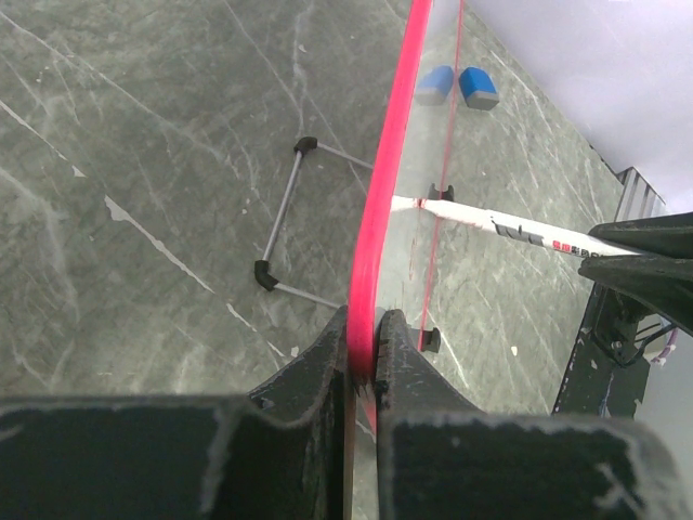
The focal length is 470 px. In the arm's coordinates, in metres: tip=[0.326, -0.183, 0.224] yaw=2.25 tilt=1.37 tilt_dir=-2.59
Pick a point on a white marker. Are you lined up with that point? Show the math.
White marker: at (572, 243)
Where the gripper would land if lowered straight down: (214, 404)
Error right in the picture ≈ 0.094 m
Error up in the picture ≈ 0.049 m
Picture right, in the arm's axes = (cos(yaw), sin(yaw)) = (cos(2.25), sin(2.25)) = (-0.628, 0.778)
Picture up, in the arm's axes = (-sin(yaw), cos(yaw)) = (-0.778, -0.628)
Move = error right · picture right + error up · picture up = 0.094 · (-0.628, 0.778) + 0.049 · (-0.778, -0.628) = (-0.097, 0.042) m
Target = tip + move = (0.326, -0.183) + (-0.097, 0.042) = (0.229, -0.141) m
Distance to move = √((-0.097)² + 0.042²) = 0.106 m
Lined up (within 0.02 m)? 0.106 ≥ 0.02, so no
